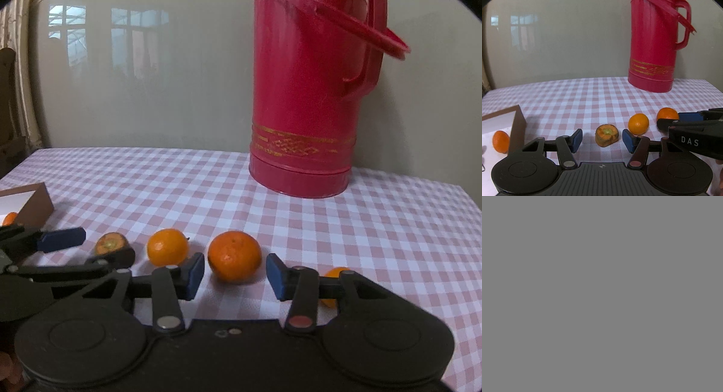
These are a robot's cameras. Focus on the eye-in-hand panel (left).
[request] What's the distance to the smaller tangerine at <167, 247> from the camera position?
[reply] The distance between the lens and the smaller tangerine at <167, 247> is 16.9cm.
[request] How much further from the camera does the surface at <115, 131> appear to be than the larger tangerine at <234, 256>?
[reply] With the larger tangerine at <234, 256> set to zero depth, the surface at <115, 131> sits at 30.7cm.
[request] I want to know how far the surface at <60, 168> is from the camera.
[reply] The surface at <60, 168> lies at roughly 35.9cm from the camera.
[request] Is the surface at <57, 140> at a shallower depth than the surface at <414, 217>? Return a boolean.
[reply] False
[request] How far does the surface at <67, 286> lie from the point of view of this shot?
[reply] Relative to the camera, the surface at <67, 286> sits at a depth of 8.6cm.
[request] Need depth of the surface at <89, 226> from the camera.
[reply] Looking through the camera, the surface at <89, 226> is about 22.3cm away.
[request] How far off is the surface at <149, 311> from the smaller tangerine at <167, 247>?
[reply] distance from the smaller tangerine at <167, 247> to the surface at <149, 311> is roughly 5.3cm
